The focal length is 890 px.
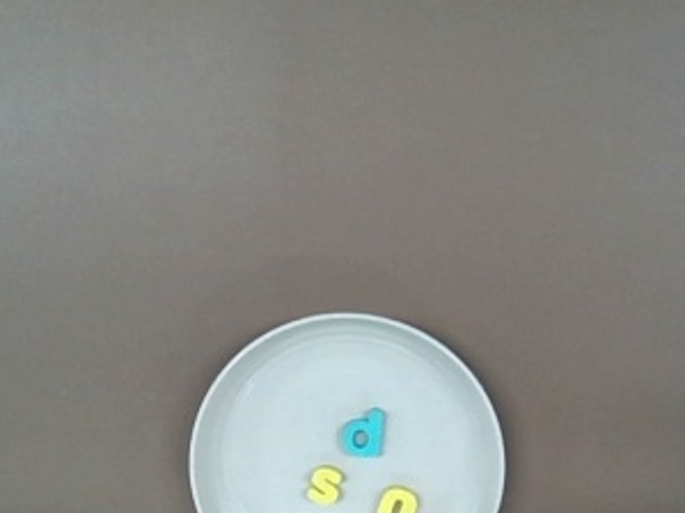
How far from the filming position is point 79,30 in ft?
1.869

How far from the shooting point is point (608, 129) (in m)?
0.549

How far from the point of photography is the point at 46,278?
57.9cm

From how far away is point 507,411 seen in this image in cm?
56.1

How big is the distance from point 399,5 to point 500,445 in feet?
0.906

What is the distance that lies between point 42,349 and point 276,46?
0.245 meters

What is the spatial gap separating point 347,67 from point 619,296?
0.221m

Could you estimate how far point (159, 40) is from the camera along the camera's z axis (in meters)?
0.566

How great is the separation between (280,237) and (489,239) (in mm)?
131

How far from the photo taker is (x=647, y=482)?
557mm

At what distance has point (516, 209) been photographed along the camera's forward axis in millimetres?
555

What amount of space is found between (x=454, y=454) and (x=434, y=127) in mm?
206

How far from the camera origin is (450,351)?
56.2cm

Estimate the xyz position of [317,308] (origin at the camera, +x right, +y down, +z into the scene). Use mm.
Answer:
(-16, 34, 567)

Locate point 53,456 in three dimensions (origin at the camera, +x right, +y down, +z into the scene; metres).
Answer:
(-0.192, 0.134, 0.586)

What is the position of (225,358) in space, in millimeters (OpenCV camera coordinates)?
(-75, 66, 574)

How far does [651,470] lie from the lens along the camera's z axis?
0.556 m

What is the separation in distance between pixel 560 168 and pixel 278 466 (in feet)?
0.851
